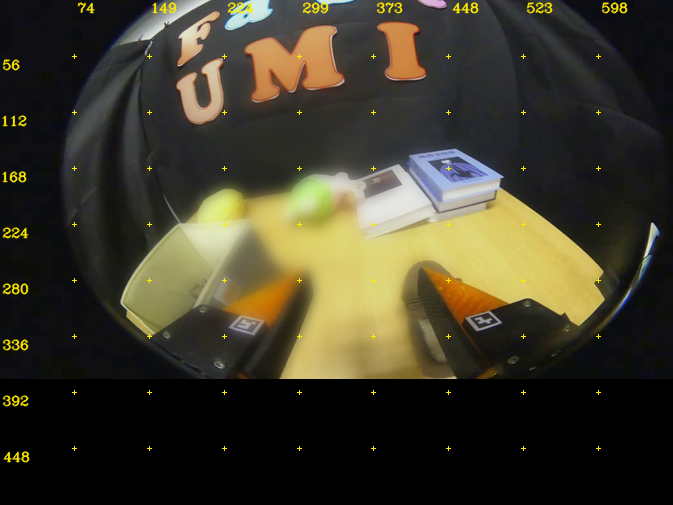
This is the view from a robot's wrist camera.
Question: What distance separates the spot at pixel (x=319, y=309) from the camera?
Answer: About 0.279 meters

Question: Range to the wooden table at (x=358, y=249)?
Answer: About 0.403 meters

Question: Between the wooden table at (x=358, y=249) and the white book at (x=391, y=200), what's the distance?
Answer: About 0.144 meters

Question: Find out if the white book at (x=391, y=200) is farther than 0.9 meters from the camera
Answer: No

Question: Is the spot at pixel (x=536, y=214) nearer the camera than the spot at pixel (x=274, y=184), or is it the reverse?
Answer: The spot at pixel (x=536, y=214)

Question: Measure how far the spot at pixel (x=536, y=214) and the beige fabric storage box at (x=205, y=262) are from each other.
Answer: About 0.731 meters

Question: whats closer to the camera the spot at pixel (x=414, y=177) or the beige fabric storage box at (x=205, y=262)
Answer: The beige fabric storage box at (x=205, y=262)

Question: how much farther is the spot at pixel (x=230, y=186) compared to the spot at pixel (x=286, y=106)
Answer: About 0.169 meters

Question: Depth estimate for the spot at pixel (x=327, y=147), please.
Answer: About 0.746 meters

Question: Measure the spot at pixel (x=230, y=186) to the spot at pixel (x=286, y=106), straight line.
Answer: About 0.463 meters

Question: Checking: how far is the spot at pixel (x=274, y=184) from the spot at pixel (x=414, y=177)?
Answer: About 0.546 meters

